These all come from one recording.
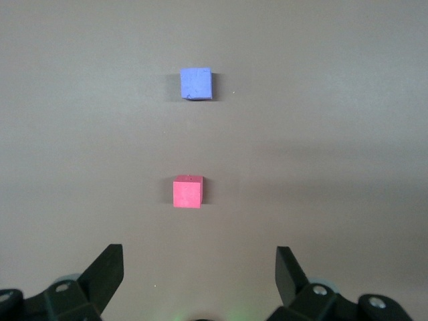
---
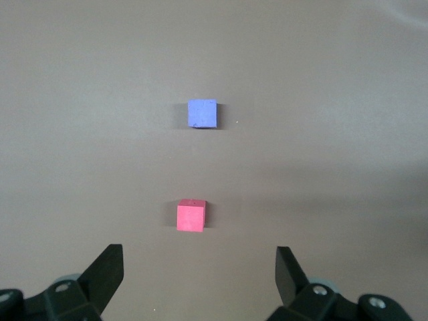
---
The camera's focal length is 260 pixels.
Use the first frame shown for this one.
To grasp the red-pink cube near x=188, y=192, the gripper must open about 2.6 inches.
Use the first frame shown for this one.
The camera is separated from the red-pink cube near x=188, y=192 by 22.4 inches.
